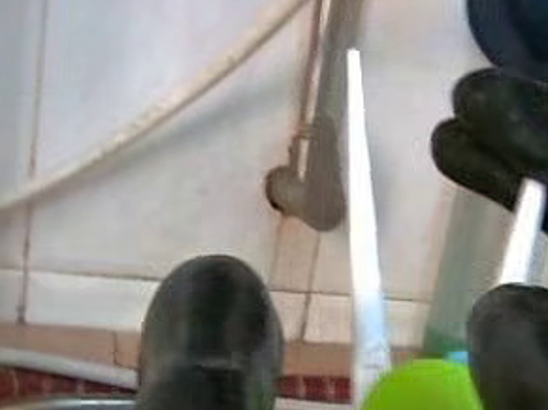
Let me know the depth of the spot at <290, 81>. 50.5 centimetres
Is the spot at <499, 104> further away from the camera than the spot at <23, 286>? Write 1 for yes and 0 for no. 0
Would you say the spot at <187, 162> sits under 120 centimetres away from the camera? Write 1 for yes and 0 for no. 1
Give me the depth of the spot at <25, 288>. 48.4 centimetres
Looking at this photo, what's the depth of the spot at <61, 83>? 47.0 centimetres
